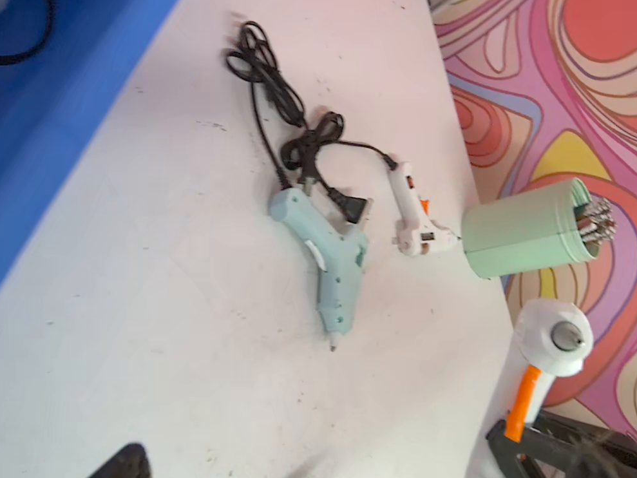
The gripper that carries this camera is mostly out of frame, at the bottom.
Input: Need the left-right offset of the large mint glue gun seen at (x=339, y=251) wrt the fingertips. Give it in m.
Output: Roughly 0.016 m left.
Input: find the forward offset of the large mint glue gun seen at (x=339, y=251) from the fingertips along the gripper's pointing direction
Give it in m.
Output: Close to 0.294 m.
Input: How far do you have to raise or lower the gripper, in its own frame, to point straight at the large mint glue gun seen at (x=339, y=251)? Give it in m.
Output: The gripper should go 0.119 m down.
